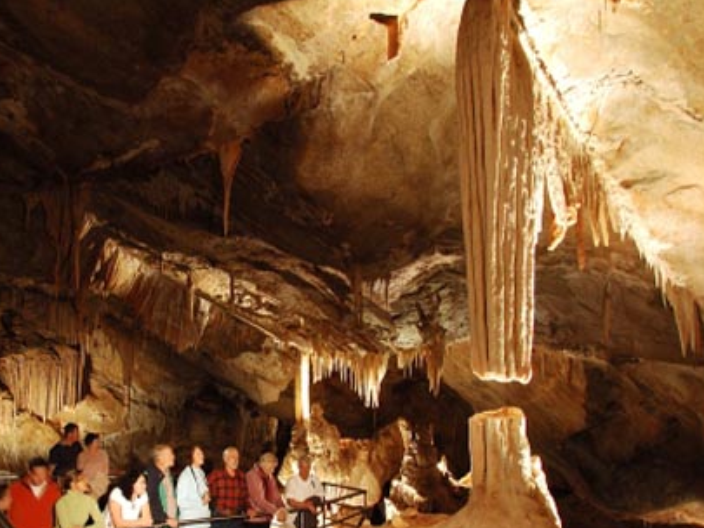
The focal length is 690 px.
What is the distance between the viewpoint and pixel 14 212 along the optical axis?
22.9 ft

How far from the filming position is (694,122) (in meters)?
4.50

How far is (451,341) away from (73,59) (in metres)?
6.57

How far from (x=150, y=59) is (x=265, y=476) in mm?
3846

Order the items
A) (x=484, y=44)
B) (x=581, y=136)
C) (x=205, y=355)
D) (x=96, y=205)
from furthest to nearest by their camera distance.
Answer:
(x=205, y=355), (x=96, y=205), (x=581, y=136), (x=484, y=44)

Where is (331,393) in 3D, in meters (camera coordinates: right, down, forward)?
(-0.49, 2.75, 14.54)

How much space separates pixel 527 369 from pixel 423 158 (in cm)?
306

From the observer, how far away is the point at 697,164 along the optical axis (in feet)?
16.2

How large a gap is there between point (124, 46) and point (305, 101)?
5.75 ft

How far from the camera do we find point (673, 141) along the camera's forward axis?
15.7 ft

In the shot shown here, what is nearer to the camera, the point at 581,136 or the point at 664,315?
the point at 581,136

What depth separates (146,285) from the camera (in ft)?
29.2

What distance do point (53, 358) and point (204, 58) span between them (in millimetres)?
7616

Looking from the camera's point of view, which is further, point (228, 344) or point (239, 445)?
point (239, 445)

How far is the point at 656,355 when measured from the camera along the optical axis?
9.05 meters

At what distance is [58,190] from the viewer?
21.9 ft

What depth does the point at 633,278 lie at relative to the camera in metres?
7.41

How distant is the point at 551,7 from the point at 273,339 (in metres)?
8.11

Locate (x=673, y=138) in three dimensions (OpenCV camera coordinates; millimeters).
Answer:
(1928, -763, 4744)

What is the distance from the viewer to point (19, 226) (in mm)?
7160

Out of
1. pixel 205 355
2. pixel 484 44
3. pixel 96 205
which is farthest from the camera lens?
pixel 205 355

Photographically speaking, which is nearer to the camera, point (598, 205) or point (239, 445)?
point (598, 205)

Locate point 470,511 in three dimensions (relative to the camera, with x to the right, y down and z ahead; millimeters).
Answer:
(791, 1723, 4894)
